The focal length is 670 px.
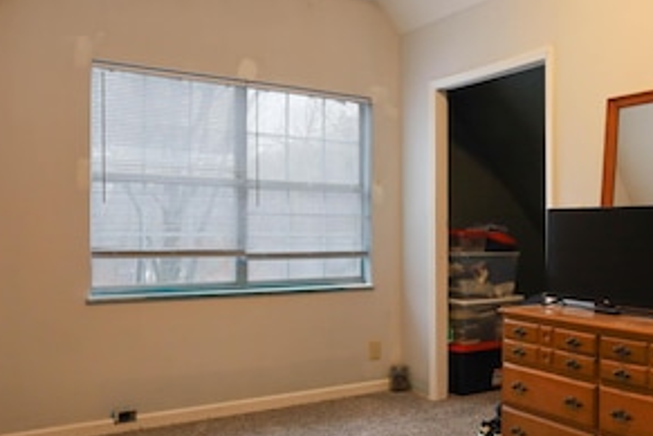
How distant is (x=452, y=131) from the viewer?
15.5 feet

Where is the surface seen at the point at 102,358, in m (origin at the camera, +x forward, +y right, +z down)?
(3.79, -1.16, 0.75)

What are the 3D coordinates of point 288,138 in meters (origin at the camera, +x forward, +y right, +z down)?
(4.32, -0.21, -0.50)

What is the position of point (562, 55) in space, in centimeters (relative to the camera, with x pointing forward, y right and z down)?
(326, 121, -83)

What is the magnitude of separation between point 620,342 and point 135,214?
269 centimetres

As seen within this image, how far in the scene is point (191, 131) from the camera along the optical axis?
160 inches

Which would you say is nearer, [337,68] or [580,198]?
[580,198]

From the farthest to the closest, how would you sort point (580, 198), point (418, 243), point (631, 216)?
point (418, 243) → point (580, 198) → point (631, 216)

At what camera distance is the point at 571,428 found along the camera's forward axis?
8.44 feet

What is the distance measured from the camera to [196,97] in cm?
409

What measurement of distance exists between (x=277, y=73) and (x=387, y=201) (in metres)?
1.10

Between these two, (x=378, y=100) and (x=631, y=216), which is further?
(x=378, y=100)

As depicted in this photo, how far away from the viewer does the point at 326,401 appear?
4283 mm

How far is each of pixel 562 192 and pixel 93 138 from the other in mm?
2512

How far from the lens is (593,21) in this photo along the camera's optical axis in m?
3.09

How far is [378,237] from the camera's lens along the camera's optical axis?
4510mm

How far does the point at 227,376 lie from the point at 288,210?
42.1 inches

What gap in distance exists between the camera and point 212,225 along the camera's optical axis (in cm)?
411

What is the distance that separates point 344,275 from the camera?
14.9 ft

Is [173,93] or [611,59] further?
[173,93]

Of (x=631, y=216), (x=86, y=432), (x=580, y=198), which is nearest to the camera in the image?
(x=631, y=216)

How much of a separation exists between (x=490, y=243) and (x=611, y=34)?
1947mm

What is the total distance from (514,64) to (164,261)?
2.27 metres
